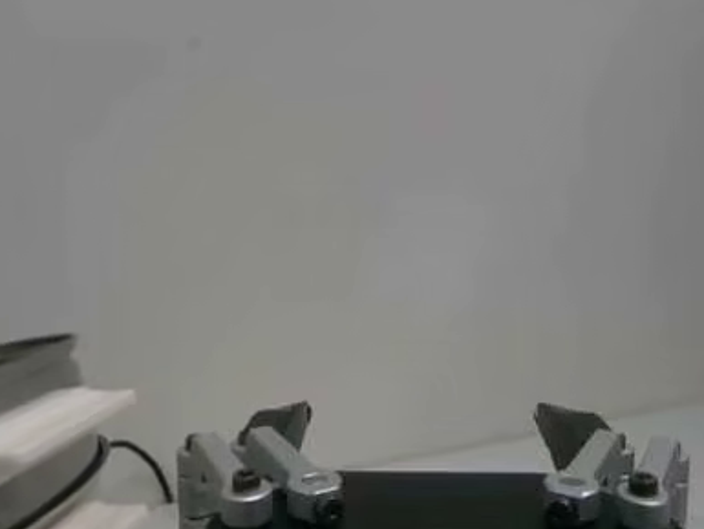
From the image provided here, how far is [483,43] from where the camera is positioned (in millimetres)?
569

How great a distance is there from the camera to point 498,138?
578mm

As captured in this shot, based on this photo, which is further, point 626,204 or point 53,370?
point 626,204

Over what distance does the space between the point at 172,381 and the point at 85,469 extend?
32.6cm

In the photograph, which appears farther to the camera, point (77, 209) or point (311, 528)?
point (77, 209)

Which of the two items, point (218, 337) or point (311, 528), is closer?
point (311, 528)

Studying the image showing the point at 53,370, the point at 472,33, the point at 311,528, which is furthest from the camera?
the point at 472,33

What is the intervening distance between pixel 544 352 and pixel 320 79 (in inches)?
13.85

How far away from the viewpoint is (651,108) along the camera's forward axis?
0.559 metres

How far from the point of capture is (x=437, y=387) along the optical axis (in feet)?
2.002

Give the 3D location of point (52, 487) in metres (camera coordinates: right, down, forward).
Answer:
(-0.143, 0.107, 0.294)

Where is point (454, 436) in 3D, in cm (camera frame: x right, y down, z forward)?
(10.7, 17.8, 61.2)

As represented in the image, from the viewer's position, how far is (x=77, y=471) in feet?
1.039

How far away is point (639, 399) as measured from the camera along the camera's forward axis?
0.589 meters

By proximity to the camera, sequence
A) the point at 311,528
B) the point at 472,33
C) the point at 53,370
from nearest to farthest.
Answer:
the point at 311,528 < the point at 53,370 < the point at 472,33

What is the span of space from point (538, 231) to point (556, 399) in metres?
0.173

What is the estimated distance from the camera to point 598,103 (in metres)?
0.563

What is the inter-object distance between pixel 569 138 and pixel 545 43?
9.3 cm

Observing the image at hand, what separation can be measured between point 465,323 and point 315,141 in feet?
0.772

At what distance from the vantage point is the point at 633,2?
0.549 metres

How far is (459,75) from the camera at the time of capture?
1.888 ft

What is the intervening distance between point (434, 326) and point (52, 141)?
1.445ft

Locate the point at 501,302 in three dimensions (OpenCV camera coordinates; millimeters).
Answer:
(152, 39, 594)
